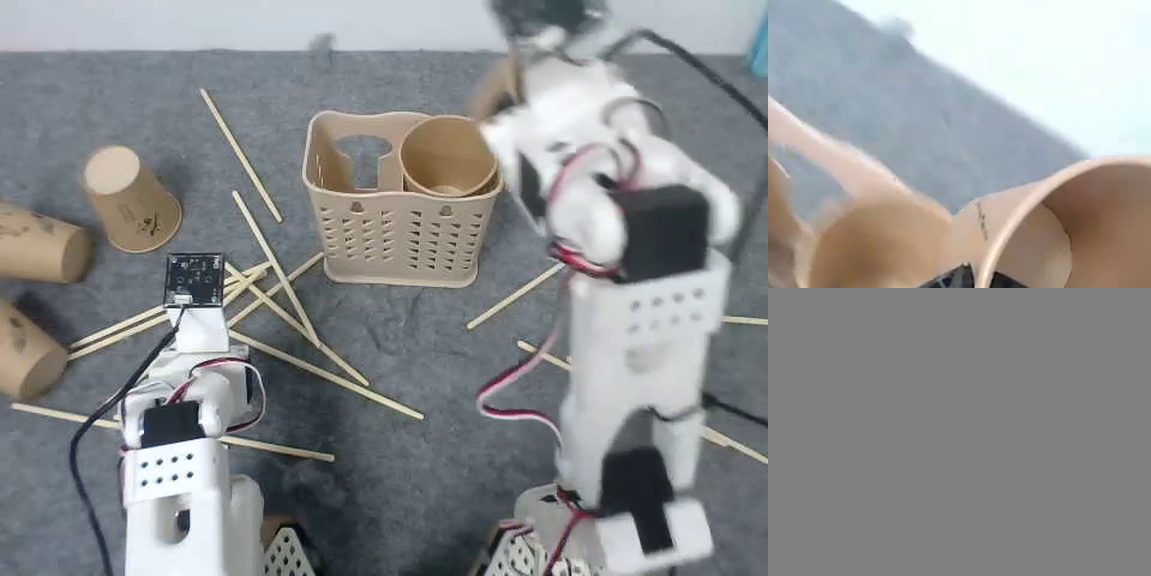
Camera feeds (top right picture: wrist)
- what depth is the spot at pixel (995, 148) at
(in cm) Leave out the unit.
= 47.6
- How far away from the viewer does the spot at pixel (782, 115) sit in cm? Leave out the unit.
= 25.8
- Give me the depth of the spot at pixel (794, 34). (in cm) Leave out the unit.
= 49.0
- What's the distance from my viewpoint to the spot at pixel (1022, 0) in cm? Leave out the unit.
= 43.4
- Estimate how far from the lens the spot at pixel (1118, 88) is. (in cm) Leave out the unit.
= 44.2
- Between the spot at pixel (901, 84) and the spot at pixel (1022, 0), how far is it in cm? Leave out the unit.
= 13.3
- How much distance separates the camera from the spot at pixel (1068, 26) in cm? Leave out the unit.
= 42.8
